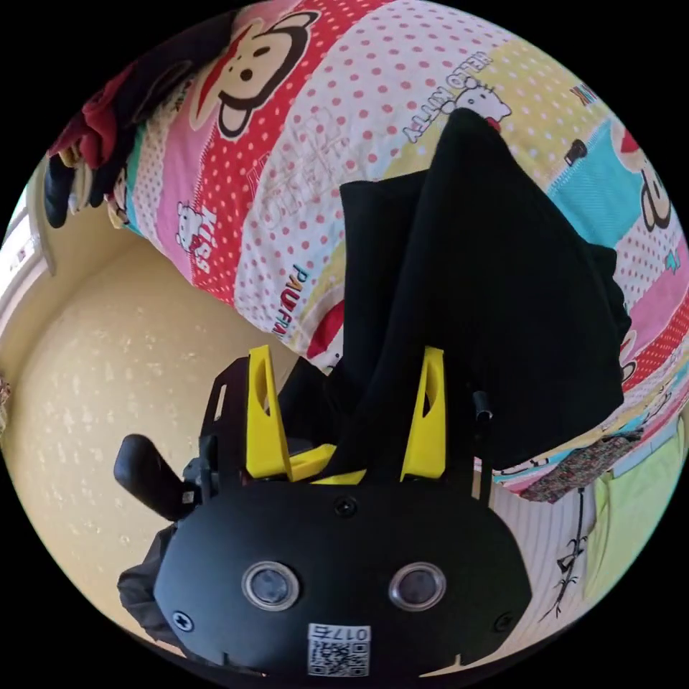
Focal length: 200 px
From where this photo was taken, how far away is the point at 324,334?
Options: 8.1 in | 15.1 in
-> 8.1 in
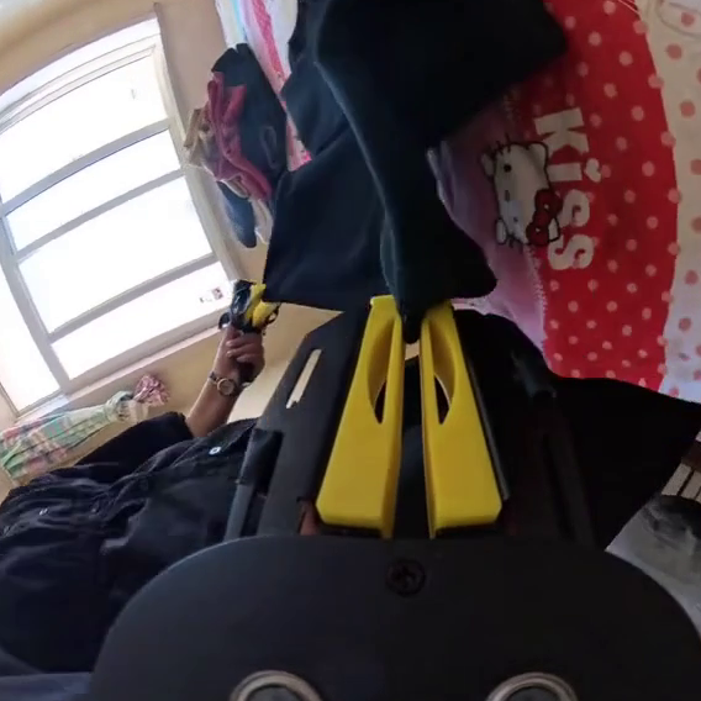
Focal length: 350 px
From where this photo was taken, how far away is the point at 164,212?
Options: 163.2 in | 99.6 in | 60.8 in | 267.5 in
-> 60.8 in
